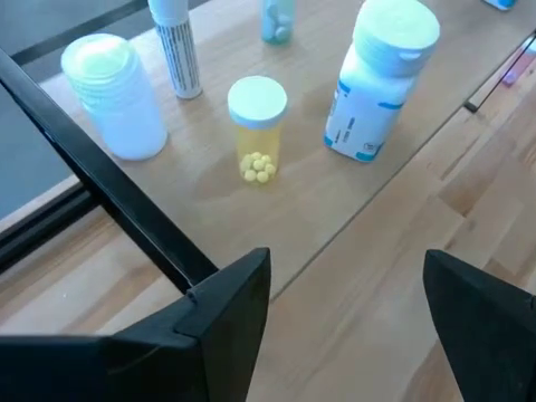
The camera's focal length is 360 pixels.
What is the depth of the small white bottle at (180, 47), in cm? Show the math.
True span ≈ 1.6 cm
Edges: (164, 50), (193, 45)
Span in the image = √((193 - 164)² + (50 - 45)²) = 29 px
Depth = focal length × true span / span in the image = 360 × 1.6 / 29 = 19.9 cm
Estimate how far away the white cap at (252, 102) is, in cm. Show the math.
True span ≈ 2.5 cm
Edges: (228, 102), (286, 102)
Span in the image = 286 - 228 = 58 px
Depth = focal length × true span / span in the image = 360 × 2.5 / 58 = 15.5 cm
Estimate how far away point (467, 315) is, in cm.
8.1
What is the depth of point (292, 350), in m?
0.31
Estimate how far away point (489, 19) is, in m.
0.31
